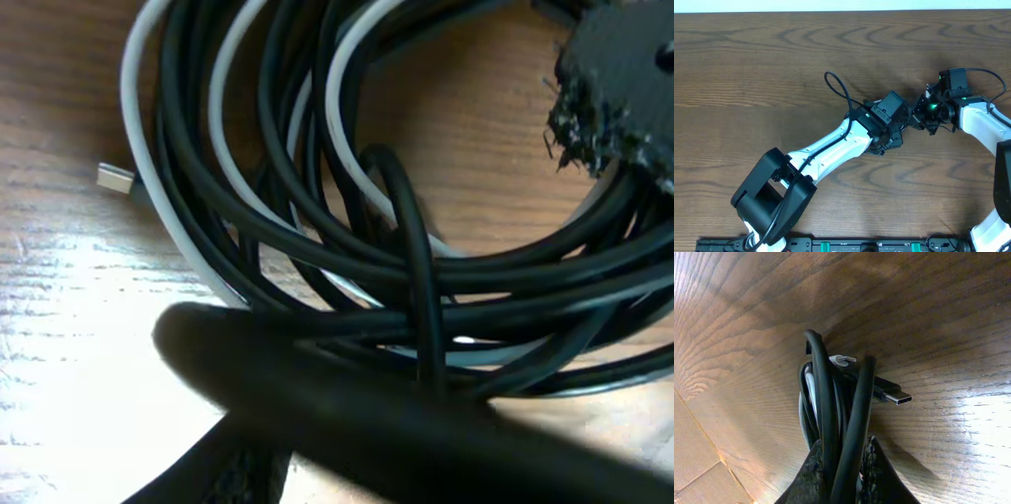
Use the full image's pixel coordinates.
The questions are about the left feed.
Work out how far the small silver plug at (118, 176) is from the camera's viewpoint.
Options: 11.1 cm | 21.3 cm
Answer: 11.1 cm
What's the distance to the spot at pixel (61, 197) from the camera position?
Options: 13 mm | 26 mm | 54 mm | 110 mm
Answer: 110 mm
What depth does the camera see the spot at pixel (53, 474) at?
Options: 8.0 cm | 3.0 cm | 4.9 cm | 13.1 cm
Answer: 13.1 cm
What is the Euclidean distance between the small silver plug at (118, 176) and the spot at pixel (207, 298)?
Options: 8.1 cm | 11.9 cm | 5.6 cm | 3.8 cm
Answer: 3.8 cm
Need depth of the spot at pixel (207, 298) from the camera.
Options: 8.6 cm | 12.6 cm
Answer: 12.6 cm
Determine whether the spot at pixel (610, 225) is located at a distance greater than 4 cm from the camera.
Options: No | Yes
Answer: Yes
